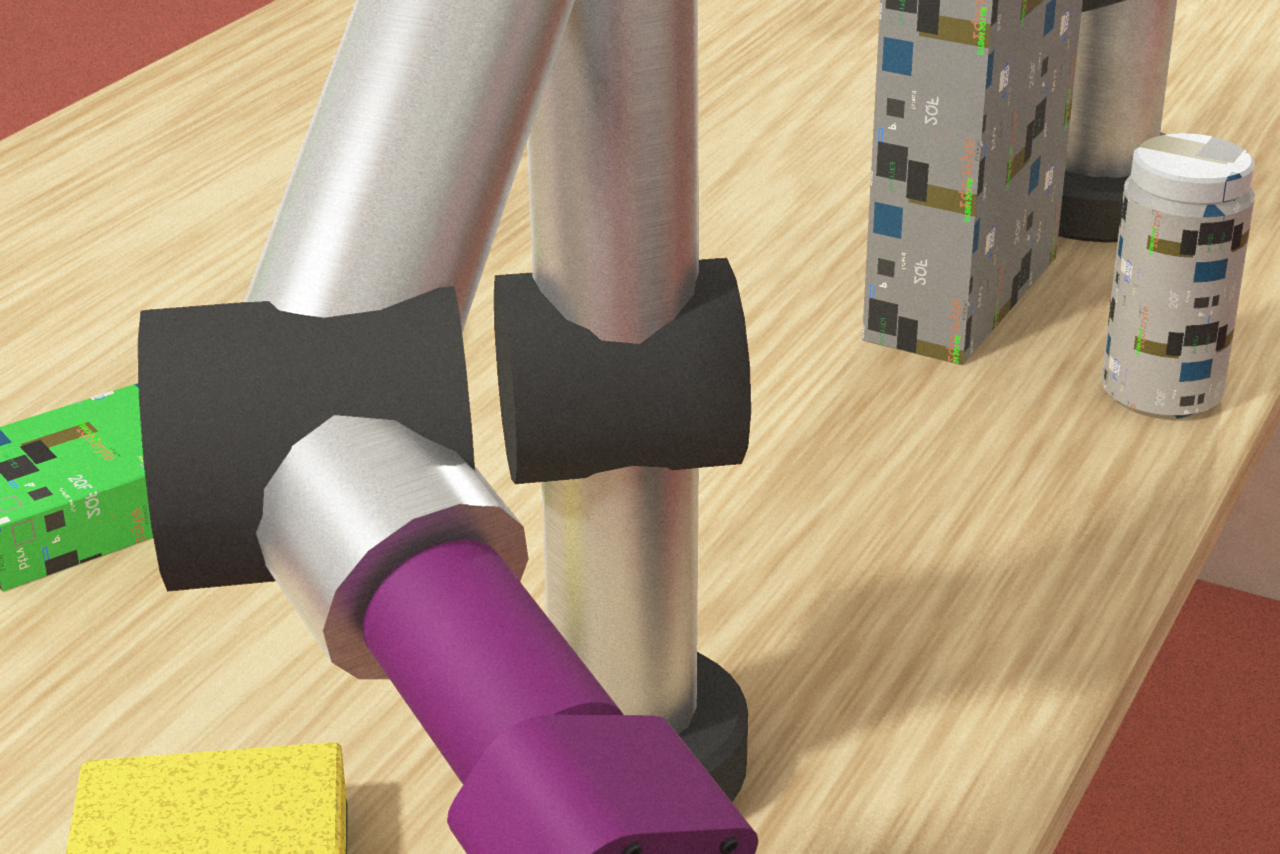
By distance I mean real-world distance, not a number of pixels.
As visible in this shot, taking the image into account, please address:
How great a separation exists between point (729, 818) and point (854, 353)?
74.4 centimetres

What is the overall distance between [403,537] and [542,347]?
0.23 meters

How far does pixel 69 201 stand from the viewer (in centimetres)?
142.3

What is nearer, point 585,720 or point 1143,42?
point 585,720

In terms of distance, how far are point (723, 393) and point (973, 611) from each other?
283 mm

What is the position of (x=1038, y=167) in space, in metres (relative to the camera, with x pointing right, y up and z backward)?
(0.236, 0.153, -1.257)

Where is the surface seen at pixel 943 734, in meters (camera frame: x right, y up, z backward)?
(0.134, -0.136, -0.937)

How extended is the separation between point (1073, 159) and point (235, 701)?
0.68 metres

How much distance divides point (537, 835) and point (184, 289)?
88.1 cm

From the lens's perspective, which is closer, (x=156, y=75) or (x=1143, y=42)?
(x=1143, y=42)

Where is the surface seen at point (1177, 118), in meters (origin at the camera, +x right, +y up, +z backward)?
(0.388, 0.223, -1.533)

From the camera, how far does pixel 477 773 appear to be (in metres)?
0.50

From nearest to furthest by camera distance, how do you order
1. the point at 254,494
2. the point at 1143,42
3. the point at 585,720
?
the point at 585,720
the point at 254,494
the point at 1143,42

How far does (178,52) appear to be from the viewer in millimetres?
1660

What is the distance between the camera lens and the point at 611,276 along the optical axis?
76.6 centimetres

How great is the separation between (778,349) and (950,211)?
133 millimetres

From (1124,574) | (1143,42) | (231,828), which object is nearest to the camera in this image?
(231,828)

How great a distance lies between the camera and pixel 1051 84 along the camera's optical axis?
1.24 metres

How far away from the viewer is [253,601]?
3.369ft

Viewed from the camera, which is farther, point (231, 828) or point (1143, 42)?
point (1143, 42)

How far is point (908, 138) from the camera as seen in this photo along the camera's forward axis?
1.17m

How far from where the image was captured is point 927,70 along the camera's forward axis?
1.15 metres

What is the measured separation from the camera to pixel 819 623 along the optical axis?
1.01 meters
